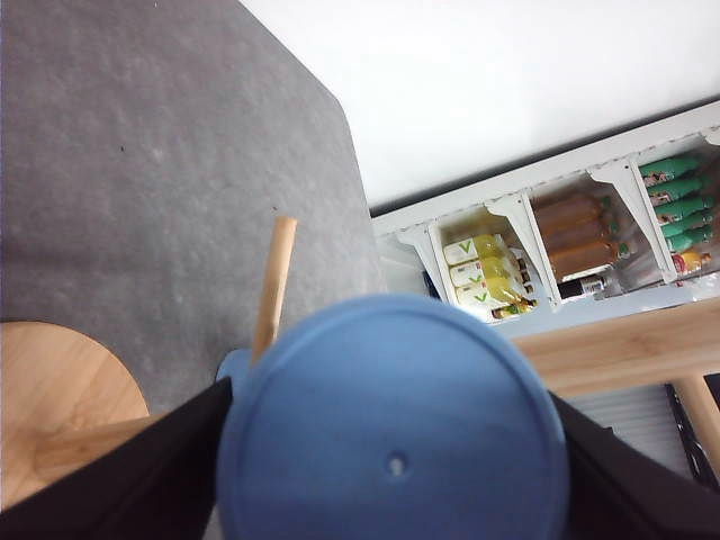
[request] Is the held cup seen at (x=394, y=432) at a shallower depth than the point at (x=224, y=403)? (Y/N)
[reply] Y.
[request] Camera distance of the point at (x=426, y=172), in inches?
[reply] About 59.6 in from the camera.
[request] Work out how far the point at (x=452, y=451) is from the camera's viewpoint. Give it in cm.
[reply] It's roughly 8.7 cm from the lens.
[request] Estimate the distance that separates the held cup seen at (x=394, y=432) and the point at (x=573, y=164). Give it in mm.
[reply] My estimate is 1561 mm.
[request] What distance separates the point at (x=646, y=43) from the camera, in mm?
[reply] Roughly 1053 mm.
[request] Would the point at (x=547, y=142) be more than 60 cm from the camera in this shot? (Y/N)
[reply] Y.
